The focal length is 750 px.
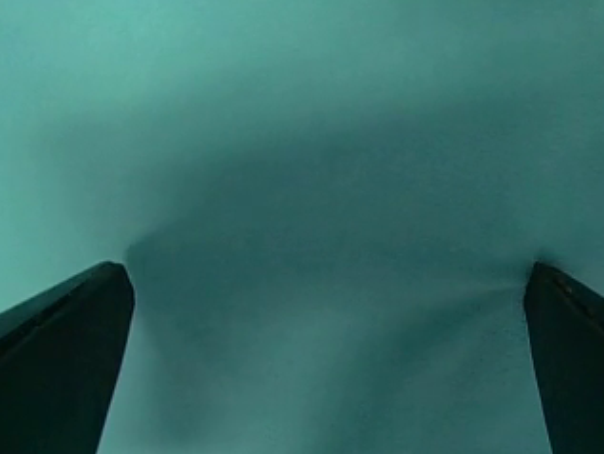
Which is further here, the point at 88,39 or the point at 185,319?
the point at 185,319

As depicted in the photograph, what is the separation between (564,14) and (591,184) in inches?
1.28

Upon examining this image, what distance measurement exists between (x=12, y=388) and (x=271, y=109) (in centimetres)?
6.5

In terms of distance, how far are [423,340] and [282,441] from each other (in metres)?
0.042

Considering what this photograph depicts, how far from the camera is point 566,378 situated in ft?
0.402

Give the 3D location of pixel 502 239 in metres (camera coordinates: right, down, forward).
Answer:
(0.039, 0.002, 0.141)

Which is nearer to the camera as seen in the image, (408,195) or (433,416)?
(408,195)

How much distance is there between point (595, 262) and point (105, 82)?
0.330ft

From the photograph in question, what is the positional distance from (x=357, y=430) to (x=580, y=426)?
6.2 centimetres

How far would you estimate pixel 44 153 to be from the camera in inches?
5.86

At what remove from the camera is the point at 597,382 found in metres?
0.107

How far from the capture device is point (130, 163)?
147mm

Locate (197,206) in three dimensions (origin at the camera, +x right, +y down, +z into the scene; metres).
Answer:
(-0.020, -0.004, 0.149)

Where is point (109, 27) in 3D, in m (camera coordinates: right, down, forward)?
(-0.035, -0.036, 0.137)

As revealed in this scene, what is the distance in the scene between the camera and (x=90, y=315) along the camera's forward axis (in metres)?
0.132

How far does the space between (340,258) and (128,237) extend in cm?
4.3

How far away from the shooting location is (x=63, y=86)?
0.143m

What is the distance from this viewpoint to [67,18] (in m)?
0.137

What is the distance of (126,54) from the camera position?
13.9 cm

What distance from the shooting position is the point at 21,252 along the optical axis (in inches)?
6.25
